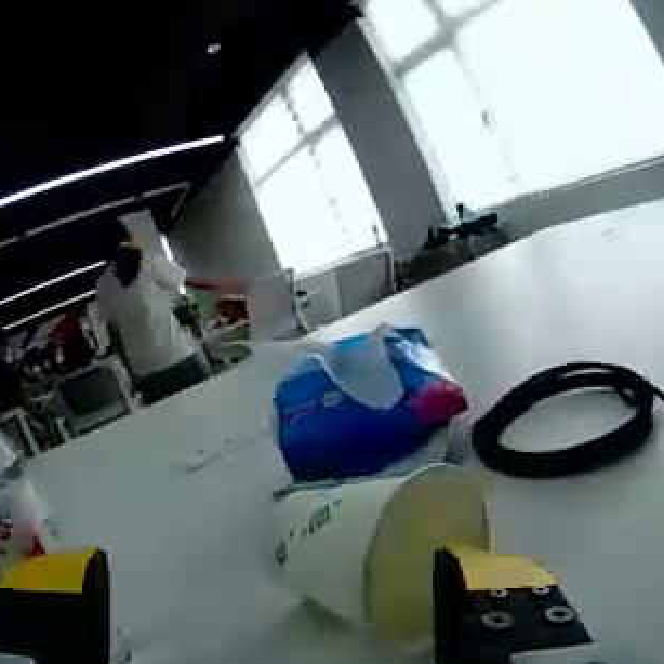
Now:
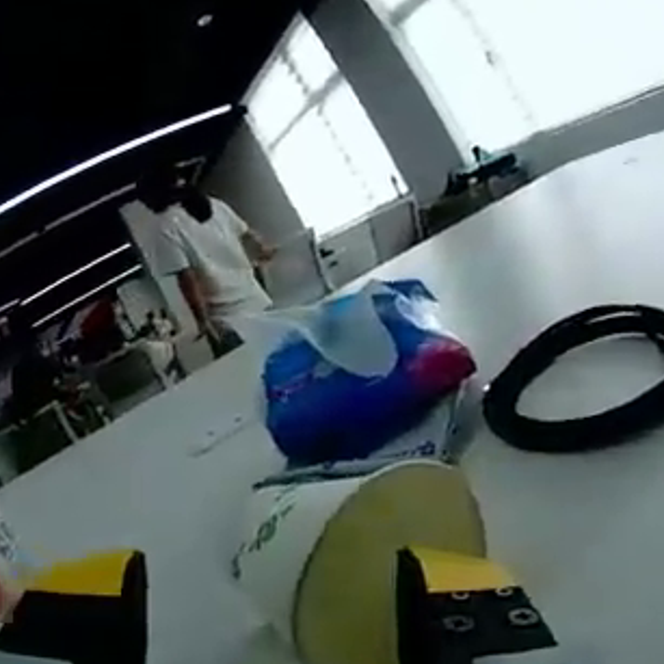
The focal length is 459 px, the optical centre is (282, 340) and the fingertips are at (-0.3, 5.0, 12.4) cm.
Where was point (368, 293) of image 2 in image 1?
[380, 335]
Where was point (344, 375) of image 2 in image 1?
[354, 404]
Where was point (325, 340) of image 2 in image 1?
[338, 372]
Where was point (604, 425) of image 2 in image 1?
[576, 456]
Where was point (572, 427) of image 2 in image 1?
[549, 457]
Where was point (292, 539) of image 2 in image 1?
[349, 524]
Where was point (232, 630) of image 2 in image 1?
[260, 615]
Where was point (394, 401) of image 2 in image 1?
[396, 430]
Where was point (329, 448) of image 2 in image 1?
[337, 467]
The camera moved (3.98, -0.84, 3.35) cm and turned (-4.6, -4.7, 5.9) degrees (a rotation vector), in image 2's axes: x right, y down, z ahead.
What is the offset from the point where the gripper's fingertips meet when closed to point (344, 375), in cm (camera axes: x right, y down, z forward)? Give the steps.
Match in image 1: (354, 404)
Lens distortion: small
With the camera's turn undone = (354, 404) rotated by (4.6, 4.7, -5.9) degrees = (397, 358)
Shift in x = 397 - 344 = 53 px
Pixels from centre = 397 - 282 = 115 px
Depth = (focal length · move right - pixels from centre · move ahead) / shift = (459 · 3.98 - 115 · 3.35) / 53 = (1826.82 - 385.25) / 53 = 1441.57 / 53 = 27.2 cm
Right of the camera = (x - centre x) · depth / focal length = (344 - 282) · 27.2 / 459 = 3.7 cm
Down from the camera = (y - centre y) · depth / focal length = (375 - 340) · 27.2 / 459 = 2.1 cm
Offset = (right, down, depth) - fingertips = (3.7, 2.1, 27.2) - (-0.3, 5.0, 12.4) = (4.0, -2.9, 14.8) cm
Between the fingers? no
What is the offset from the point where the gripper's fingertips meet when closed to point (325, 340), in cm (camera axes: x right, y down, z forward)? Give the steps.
Match in image 1: (338, 372)
Lens distortion: small
With the camera's turn undone = (338, 372) rotated by (4.6, 4.7, -5.9) degrees = (378, 327)
Shift in x = 378 - 325 = 53 px
Pixels from centre = 378 - 282 = 96 px
Depth = (focal length · move right - pixels from centre · move ahead) / shift = (459 · 3.98 - 96 · 3.35) / 53 = (1826.82 - 321.6) / 53 = 1505.22 / 53 = 28.4 cm
Right of the camera = (x - centre x) · depth / focal length = (325 - 282) · 28.4 / 459 = 2.7 cm
Down from the camera = (y - centre y) · depth / focal length = (340 - 340) · 28.4 / 459 = 0.0 cm
Offset = (right, down, depth) - fingertips = (2.7, 0.0, 28.4) - (-0.3, 5.0, 12.4) = (3.0, -5.0, 16.0) cm
Between the fingers? no
